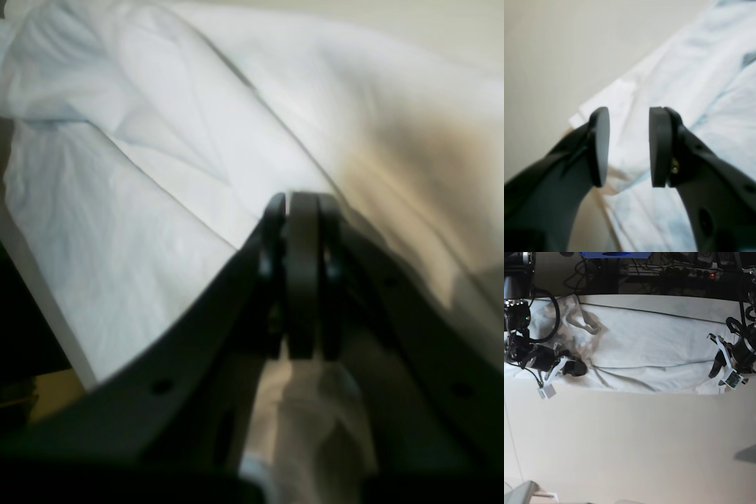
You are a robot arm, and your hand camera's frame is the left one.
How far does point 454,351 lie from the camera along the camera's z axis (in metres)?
0.061

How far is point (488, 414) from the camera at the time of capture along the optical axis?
5.0 cm

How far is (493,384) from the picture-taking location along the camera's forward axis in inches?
2.15

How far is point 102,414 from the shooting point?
5.7cm

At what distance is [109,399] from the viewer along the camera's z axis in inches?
2.34

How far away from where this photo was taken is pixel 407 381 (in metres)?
0.061

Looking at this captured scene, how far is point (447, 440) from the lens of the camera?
0.050m
